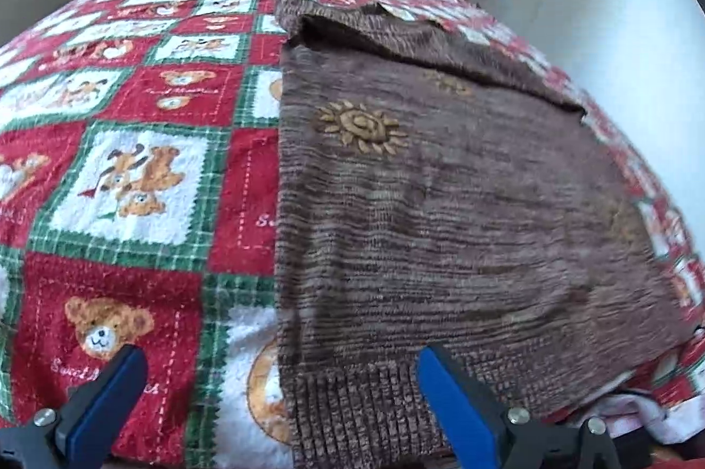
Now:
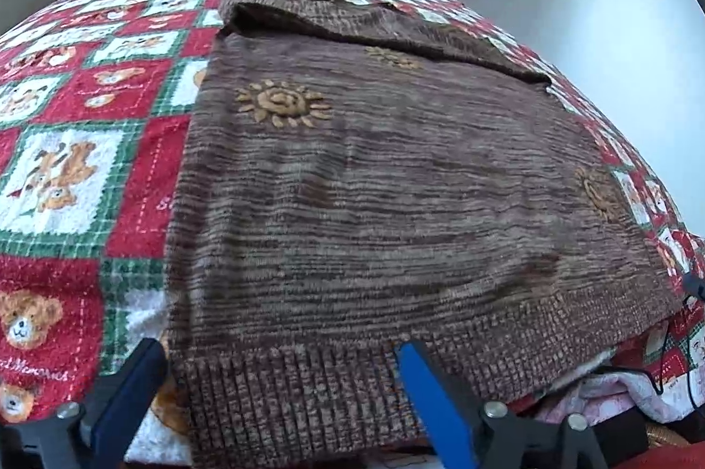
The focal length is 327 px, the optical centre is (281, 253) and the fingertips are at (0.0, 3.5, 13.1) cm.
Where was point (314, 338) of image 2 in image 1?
[403, 355]
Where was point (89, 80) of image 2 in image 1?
[156, 78]
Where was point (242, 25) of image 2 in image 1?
[306, 36]
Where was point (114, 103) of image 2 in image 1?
[191, 107]
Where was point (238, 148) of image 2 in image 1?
[331, 170]
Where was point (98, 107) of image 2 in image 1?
[173, 109]
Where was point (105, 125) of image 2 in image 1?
[186, 130]
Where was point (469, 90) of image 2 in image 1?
[517, 120]
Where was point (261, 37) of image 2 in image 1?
[325, 51]
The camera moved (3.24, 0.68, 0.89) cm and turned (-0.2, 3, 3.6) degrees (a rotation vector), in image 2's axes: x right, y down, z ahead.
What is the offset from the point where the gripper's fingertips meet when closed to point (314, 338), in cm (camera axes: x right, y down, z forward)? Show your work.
In image 1: (403, 355)
Lens distortion: too large to triangulate
Depth: about 10.5 cm
Right of the camera = (x - centre x) * depth / focal length = (314 - 281) * 10.5 / 327 = 1.1 cm
Down from the camera = (y - centre y) * depth / focal length = (338 - 253) * 10.5 / 327 = 2.7 cm
From the fingertips = (right, down, depth) - fingertips = (1.1, 2.7, 10.5) - (0.0, 3.5, 13.1) = (1.1, -0.8, -2.6) cm
Between the fingers? maybe
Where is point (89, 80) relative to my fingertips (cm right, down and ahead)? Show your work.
In image 1: (156, 78)
Lens distortion: too large to triangulate
Depth: about 18.3 cm
Right of the camera: about -14.0 cm
Down from the camera: about -12.7 cm
From the fingertips = (right, down, depth) - fingertips = (-14.0, -12.7, 18.3) - (0.0, 3.5, 13.1) = (-14.0, -16.2, 5.2) cm
Between the fingers? no
